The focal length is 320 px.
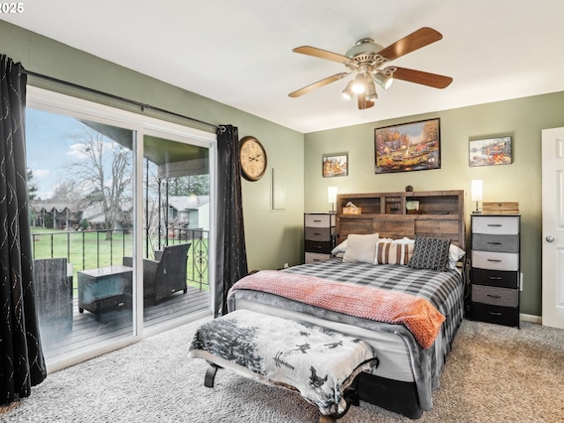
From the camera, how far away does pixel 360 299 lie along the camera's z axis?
2.20 m

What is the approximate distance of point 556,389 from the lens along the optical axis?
2138 millimetres

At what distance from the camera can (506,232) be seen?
3306 mm

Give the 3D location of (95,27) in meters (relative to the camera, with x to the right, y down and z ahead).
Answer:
(-1.34, -1.33, 2.35)

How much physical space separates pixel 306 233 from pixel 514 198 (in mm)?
2707

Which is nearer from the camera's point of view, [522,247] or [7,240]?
[7,240]

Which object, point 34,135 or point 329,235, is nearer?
point 34,135

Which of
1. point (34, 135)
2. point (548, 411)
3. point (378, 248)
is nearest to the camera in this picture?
point (548, 411)

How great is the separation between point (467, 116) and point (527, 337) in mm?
2604

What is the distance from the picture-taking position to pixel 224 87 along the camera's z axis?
136 inches

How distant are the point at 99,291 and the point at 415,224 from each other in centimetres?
366

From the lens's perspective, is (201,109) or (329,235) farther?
(329,235)

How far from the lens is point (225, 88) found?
347 centimetres

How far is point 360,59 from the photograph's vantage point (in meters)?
2.33

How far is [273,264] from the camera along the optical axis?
4713 millimetres

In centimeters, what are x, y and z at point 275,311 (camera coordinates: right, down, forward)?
(-5, 80, 255)

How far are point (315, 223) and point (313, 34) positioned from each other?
111 inches

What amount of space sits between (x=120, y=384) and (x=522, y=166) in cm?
455

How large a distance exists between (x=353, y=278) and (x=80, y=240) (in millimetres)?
2499

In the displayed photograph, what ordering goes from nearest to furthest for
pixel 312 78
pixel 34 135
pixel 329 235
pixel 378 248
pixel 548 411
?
pixel 548 411, pixel 34 135, pixel 312 78, pixel 378 248, pixel 329 235

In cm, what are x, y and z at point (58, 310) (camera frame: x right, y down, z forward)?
(-189, 84, 277)

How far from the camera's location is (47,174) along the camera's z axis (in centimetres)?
269

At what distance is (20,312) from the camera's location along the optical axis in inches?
86.7
